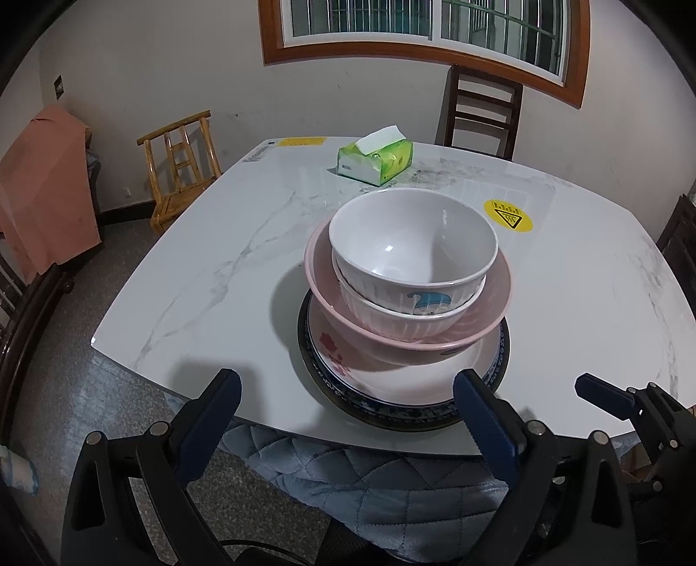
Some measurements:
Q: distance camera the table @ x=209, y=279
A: About 31.8 centimetres.
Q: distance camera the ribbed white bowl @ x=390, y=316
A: About 15.6 centimetres.
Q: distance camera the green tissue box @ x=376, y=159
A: About 41.6 centimetres.
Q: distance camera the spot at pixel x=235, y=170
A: About 54.2 centimetres.
